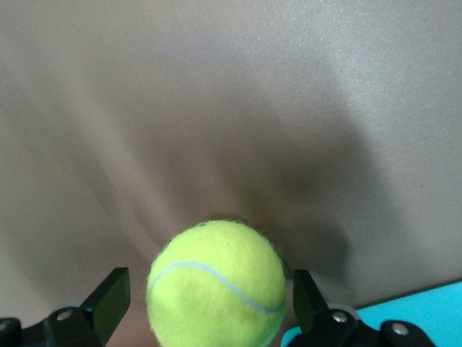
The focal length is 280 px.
So how far away from us is the ball in this picture? [inches] Digits only. 4.5
